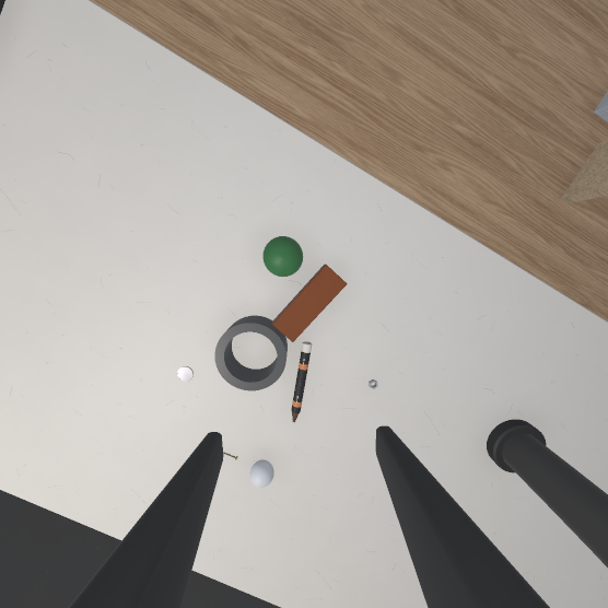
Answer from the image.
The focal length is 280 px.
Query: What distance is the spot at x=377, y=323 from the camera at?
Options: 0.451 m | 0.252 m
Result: 0.451 m
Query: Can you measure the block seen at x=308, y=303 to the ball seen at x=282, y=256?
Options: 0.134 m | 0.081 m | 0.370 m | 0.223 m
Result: 0.081 m
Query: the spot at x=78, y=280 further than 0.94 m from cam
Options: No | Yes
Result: No
